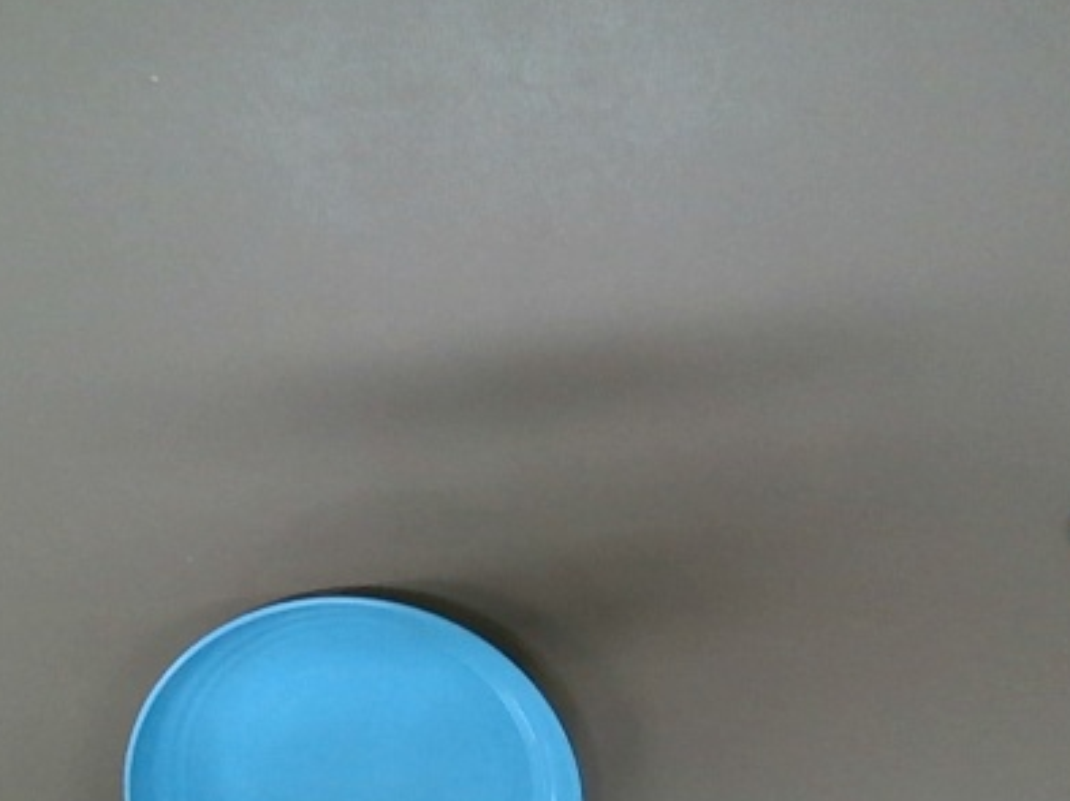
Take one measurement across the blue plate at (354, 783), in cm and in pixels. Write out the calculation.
Actual span ≈ 19.7 cm
Edge pixels: (126, 799), (579, 799)
Apparent span = 579 − 126 = 453 px
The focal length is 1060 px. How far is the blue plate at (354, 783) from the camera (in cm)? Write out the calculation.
Distance from the camera = focal length × actual span / apparent span = 1060 × 19.7 / 453 = 46.1 cm
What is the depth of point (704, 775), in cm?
47.1
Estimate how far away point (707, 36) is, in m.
0.380
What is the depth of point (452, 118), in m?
0.391
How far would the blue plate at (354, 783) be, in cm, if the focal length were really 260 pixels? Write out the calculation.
Distance from the camera = focal length × actual span / apparent span = 260 × 19.7 / 453 = 11.3 cm
